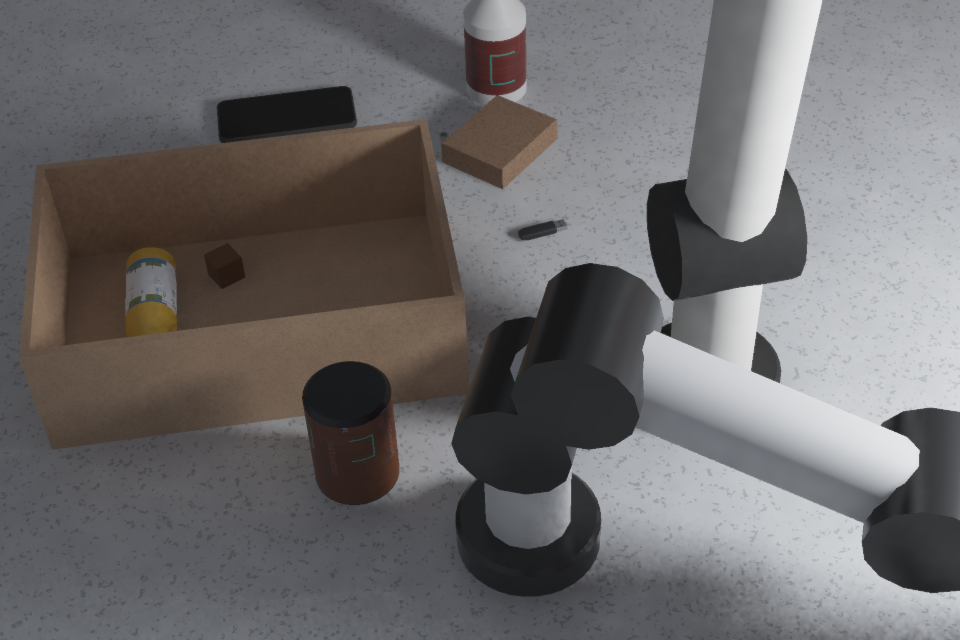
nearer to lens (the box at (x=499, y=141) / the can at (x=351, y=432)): The can
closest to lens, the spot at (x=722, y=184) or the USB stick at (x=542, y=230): The spot at (x=722, y=184)
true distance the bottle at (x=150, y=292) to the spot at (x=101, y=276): 11 cm
